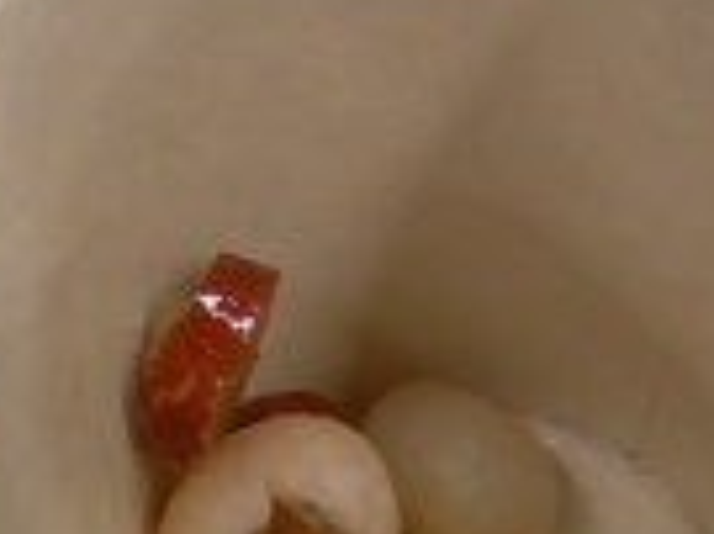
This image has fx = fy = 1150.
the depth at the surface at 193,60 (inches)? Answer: 4.0 in
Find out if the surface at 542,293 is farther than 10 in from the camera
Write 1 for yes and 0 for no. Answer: 0
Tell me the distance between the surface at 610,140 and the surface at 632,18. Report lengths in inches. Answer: 0.7 in
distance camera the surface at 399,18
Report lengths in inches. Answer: 4.6 in
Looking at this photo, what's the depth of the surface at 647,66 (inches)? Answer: 4.6 in
